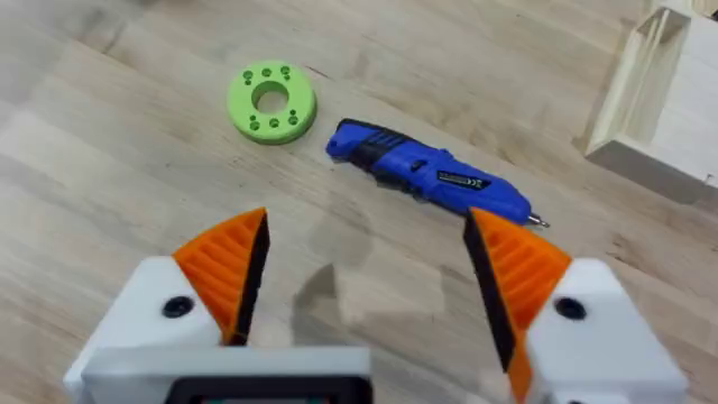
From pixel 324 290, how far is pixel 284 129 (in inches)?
6.40

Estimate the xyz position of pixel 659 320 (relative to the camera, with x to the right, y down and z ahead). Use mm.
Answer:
(290, 123, 403)

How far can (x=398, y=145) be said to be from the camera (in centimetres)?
39.4

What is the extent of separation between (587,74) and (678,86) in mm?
89

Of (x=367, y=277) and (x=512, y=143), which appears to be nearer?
(x=367, y=277)

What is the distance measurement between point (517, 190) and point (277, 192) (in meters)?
0.248

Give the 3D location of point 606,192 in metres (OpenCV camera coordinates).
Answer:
(0.257, -0.003, 0.435)

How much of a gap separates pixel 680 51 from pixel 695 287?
24.3 centimetres

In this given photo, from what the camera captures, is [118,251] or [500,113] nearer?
[118,251]

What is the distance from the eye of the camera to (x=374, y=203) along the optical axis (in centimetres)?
41.7

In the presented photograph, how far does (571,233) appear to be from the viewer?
0.421m

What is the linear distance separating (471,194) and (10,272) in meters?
0.435

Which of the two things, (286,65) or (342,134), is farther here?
(286,65)

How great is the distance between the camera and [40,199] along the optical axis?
400mm

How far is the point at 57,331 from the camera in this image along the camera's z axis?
37.2cm

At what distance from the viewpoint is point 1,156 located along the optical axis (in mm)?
408

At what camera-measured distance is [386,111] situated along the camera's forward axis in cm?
44.4

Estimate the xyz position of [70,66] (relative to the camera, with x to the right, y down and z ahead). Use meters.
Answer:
(-0.313, -0.137, 0.437)

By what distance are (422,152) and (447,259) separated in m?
0.109

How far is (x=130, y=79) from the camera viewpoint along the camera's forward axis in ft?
1.434

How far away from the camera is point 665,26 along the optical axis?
17.92 inches
